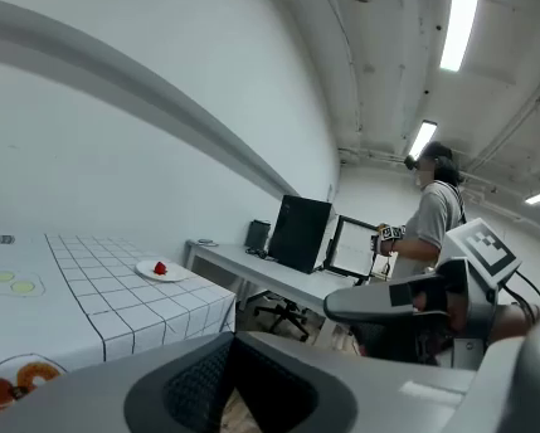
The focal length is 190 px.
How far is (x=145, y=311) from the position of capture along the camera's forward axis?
10.63 inches

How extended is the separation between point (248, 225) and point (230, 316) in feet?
4.149

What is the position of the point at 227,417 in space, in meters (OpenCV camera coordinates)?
(-0.178, 1.032, 0.645)

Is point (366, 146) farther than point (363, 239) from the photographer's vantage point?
Yes

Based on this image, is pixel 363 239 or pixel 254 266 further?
pixel 363 239

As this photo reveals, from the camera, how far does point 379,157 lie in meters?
3.847

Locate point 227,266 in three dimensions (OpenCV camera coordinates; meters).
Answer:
(-0.235, 0.276, 1.010)

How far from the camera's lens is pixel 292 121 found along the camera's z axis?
5.859ft

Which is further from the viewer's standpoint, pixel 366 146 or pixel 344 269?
pixel 366 146

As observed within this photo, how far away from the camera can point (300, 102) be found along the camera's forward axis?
187.3cm

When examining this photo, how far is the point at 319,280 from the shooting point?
113.1cm

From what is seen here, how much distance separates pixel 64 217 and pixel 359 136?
4078 millimetres

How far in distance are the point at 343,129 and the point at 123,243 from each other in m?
3.703

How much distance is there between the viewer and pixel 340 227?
60.41 inches

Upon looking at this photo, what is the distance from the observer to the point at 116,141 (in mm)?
634

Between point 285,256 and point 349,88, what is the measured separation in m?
2.495

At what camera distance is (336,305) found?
0.158 metres
